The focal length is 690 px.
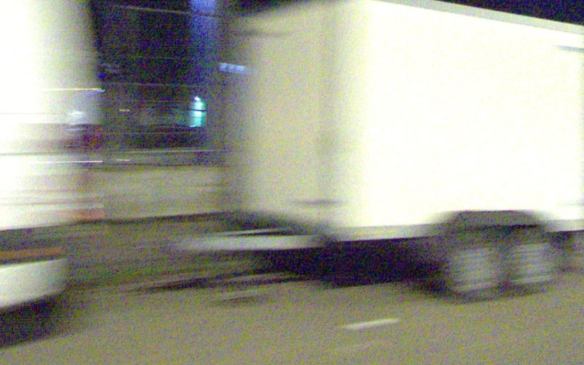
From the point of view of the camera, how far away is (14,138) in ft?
12.3

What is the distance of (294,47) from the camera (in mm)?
5839

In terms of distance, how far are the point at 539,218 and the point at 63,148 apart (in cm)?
431

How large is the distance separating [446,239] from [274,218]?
144 cm

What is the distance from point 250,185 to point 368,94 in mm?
1513

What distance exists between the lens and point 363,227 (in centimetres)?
563

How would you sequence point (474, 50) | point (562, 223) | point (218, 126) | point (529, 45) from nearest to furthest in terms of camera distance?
point (474, 50) → point (529, 45) → point (562, 223) → point (218, 126)

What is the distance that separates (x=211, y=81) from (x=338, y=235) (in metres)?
6.51

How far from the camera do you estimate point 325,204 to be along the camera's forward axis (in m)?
5.53

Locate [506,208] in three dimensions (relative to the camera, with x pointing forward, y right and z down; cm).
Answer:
(653, 188, 20)

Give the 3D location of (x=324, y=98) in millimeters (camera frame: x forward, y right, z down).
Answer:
(5563, 246, -657)

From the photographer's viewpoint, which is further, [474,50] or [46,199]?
[474,50]

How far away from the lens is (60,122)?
13.0ft

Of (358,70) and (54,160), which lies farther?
(358,70)

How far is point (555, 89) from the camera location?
6.87 m

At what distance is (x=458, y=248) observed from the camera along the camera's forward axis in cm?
592

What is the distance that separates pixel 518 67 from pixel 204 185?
4228mm

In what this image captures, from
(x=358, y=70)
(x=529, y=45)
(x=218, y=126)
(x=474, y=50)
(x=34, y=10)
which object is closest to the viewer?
(x=34, y=10)

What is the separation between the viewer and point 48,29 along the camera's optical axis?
154 inches

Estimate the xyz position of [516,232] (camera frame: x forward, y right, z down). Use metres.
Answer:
(6.41, 1.93, 0.39)

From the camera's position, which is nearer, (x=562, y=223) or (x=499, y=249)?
(x=499, y=249)

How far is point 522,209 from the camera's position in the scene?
652 centimetres

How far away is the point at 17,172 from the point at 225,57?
7942mm
